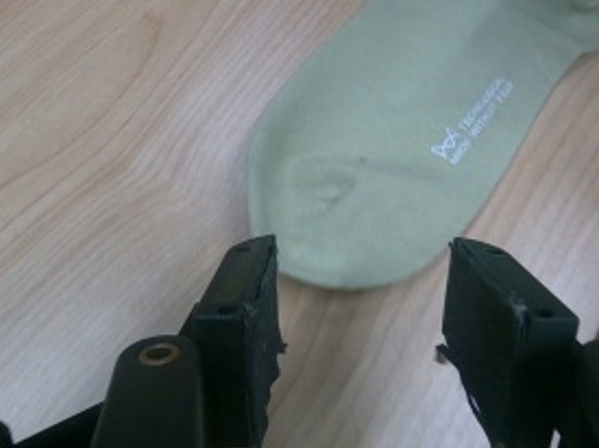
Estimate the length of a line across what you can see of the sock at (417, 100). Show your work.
Real span ≈ 8.0 cm
Edges: (336, 35), (504, 170)
Span in pixels = sqrt((504 - 336)^2 + (170 - 35)^2) = 216 px
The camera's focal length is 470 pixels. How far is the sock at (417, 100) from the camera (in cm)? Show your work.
Distance = focal length * real span / span in pixels = 470 * 8.0 / 216 = 17.4 cm
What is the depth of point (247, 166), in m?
0.159
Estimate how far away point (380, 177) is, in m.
0.162
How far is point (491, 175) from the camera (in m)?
0.165
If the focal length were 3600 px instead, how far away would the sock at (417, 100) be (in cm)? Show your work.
Distance = focal length * real span / span in pixels = 3600 * 8.0 / 216 = 133.3 cm
